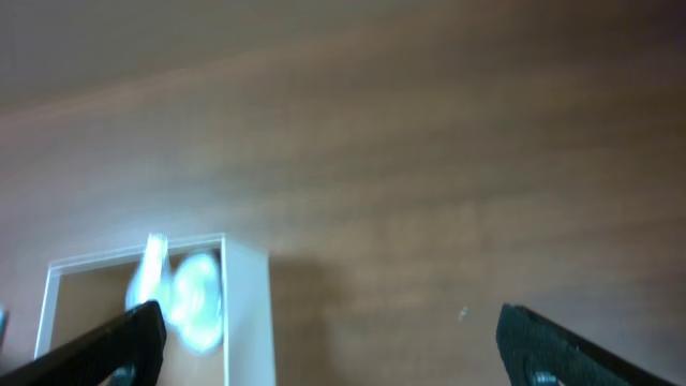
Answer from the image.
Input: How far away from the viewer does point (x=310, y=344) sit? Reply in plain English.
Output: From the viewpoint of this photo, point (x=310, y=344) is 36.2 centimeters away.
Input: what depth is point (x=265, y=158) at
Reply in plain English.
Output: Seen from the camera, point (x=265, y=158) lies at a depth of 44.8 centimeters.
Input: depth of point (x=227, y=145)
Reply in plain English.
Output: Looking through the camera, point (x=227, y=145) is about 46.5 centimeters away.
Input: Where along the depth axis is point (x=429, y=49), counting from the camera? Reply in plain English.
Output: Point (x=429, y=49) is at a depth of 45.7 centimeters.
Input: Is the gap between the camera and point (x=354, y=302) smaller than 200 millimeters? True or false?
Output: false
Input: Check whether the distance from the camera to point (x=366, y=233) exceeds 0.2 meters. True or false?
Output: true
